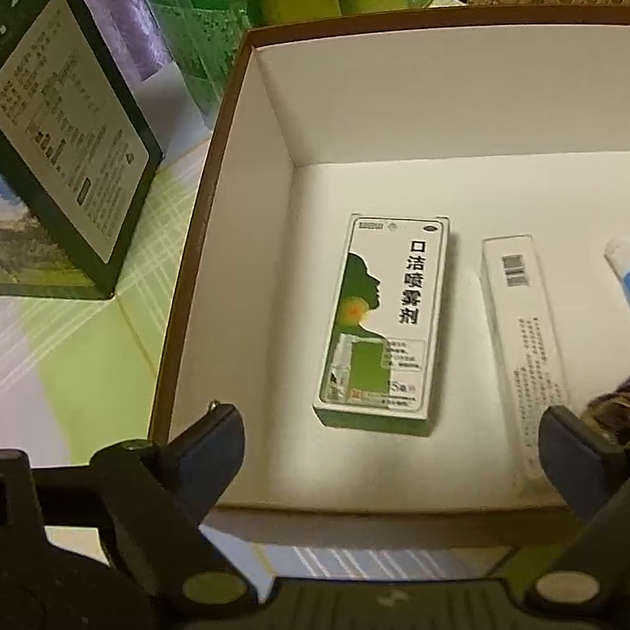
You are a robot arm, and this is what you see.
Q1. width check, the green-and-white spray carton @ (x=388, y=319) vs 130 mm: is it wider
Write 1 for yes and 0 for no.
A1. 0

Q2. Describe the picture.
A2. An open gripper faces a white-lined box with brown edges that holds small cartons and other items, on a checked cloth.

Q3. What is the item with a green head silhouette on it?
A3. It is a small carton of oral spray with Chinese writing.

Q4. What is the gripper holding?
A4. Nothing

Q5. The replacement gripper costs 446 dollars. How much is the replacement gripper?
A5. 446 dollars

